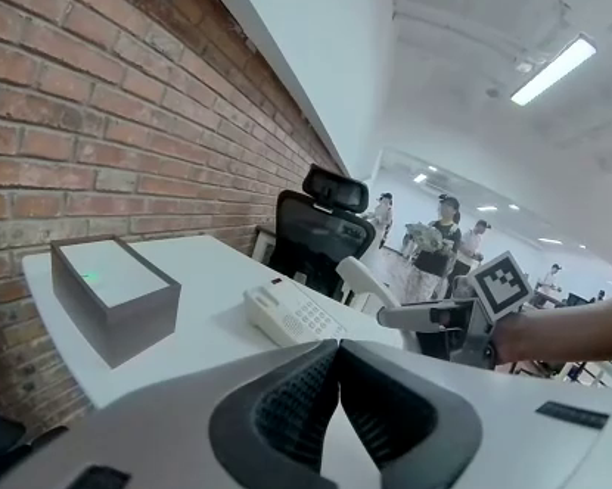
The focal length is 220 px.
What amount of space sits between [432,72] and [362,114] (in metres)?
1.46

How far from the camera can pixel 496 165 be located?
2.44m

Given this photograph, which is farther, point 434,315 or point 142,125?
point 142,125

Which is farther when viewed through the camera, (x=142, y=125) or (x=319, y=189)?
(x=319, y=189)

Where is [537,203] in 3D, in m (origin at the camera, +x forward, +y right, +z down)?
(2.340, 3.552, -0.583)

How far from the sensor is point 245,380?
75 millimetres

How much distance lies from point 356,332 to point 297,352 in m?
0.52

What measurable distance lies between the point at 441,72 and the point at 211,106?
2.96m

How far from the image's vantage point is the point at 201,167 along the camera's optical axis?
0.72m

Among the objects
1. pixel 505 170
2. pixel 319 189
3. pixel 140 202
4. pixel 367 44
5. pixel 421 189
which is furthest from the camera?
pixel 421 189

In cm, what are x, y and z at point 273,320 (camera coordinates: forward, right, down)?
(42.1, -6.4, 14.6)

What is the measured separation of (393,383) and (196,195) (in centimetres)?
84.1

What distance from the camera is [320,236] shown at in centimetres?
110.2

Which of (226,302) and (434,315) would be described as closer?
(434,315)

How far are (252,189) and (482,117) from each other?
339.3 centimetres

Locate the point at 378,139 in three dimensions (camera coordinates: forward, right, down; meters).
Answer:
(2.973, 1.049, -1.571)

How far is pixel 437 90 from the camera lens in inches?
95.62

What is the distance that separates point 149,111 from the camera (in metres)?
0.46

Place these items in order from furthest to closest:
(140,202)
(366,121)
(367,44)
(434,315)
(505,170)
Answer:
(505,170) > (366,121) > (367,44) > (140,202) > (434,315)

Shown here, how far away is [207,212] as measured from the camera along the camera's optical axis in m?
0.85

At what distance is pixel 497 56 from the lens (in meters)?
1.22

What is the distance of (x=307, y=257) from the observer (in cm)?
117.9

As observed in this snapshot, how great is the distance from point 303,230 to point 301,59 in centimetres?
76.6
